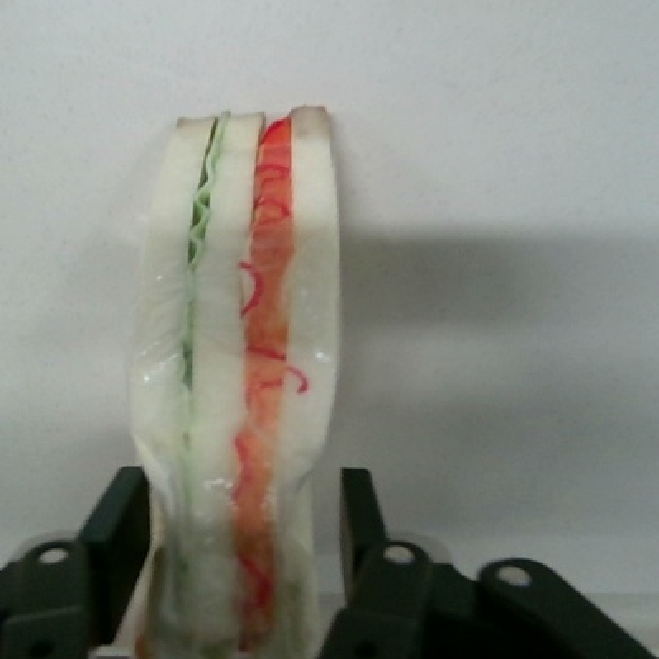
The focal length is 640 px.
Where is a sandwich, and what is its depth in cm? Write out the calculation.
Position in the image: (241, 417)
Opposite edges: (129, 386), (333, 401)
Size in the image = sqrt((333 - 129)**2 + (401 - 386)**2) = 205 px
True size ~ 4.6 cm
Depth = focal length * true size / size in the image = 640 * 4.6 / 205 = 14.4 cm
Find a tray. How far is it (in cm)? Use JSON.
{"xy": [555, 86], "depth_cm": 19.0}
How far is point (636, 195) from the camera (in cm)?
19.8
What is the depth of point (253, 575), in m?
0.141
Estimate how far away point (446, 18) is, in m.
0.186
